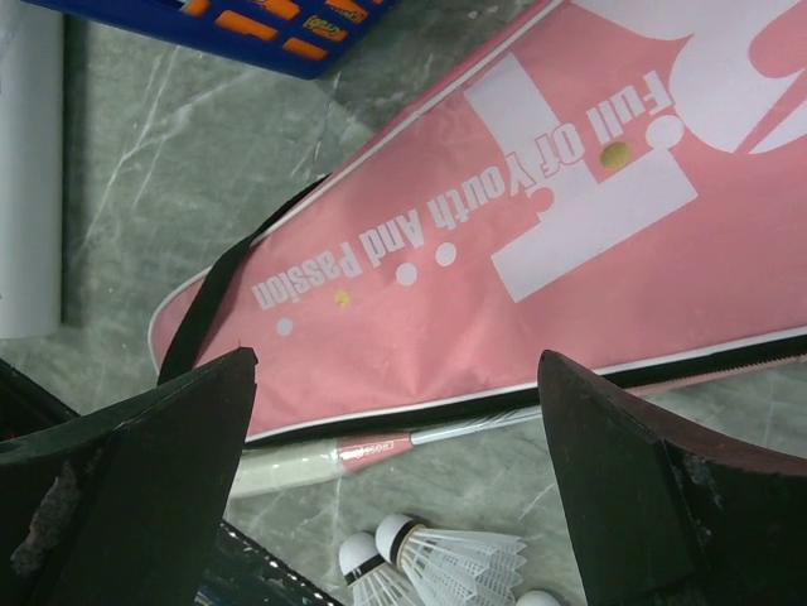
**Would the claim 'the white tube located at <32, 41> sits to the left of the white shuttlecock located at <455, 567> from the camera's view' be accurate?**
Yes

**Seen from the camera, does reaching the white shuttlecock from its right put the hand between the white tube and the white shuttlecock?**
No

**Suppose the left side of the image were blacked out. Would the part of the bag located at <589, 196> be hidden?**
No

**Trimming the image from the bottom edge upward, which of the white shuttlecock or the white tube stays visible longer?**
The white tube

